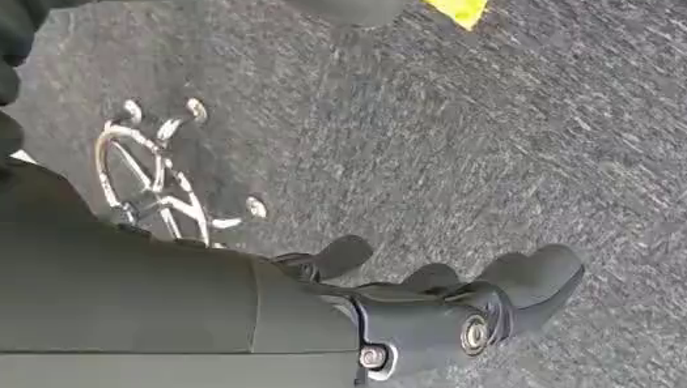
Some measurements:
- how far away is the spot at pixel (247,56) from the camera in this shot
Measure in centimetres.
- Approximately 96.4 cm.
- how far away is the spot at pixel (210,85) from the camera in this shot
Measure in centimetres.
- Approximately 106.0 cm.
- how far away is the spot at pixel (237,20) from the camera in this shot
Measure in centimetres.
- Approximately 94.0 cm.
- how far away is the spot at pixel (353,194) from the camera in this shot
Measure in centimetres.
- Approximately 95.4 cm.
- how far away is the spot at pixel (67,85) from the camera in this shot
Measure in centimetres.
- Approximately 136.8 cm.
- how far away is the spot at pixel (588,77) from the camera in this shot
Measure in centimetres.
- Approximately 62.2 cm.
